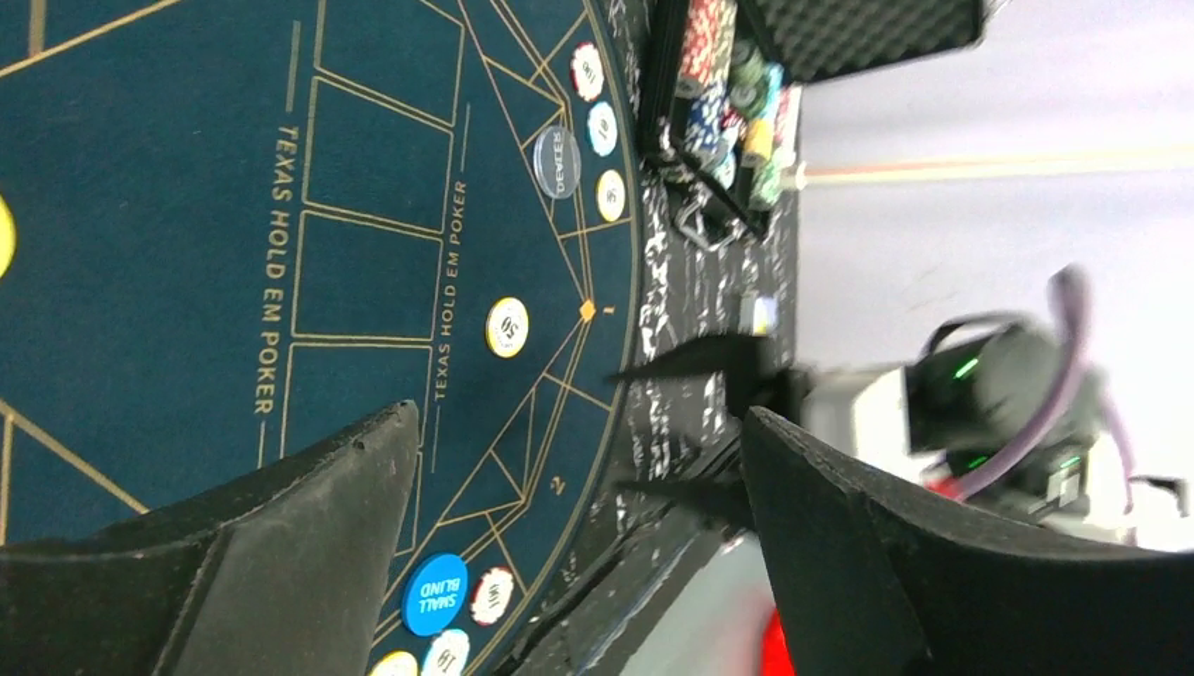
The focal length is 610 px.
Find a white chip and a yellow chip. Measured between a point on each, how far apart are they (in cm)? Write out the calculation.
White chip: at (494, 587), depth ≈ 42.8 cm
Yellow chip: at (507, 324), depth ≈ 41.1 cm
Gap across the image ≈ 18.5 cm
Depth gap = 42.8 - 41.1 = 1.7 cm
Distance = √(gap across the image² + depth gap²) = √(18.5² + 1.7²) = 18.6 cm
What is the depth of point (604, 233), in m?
0.502
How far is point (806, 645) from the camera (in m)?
0.105
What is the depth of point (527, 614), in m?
0.468
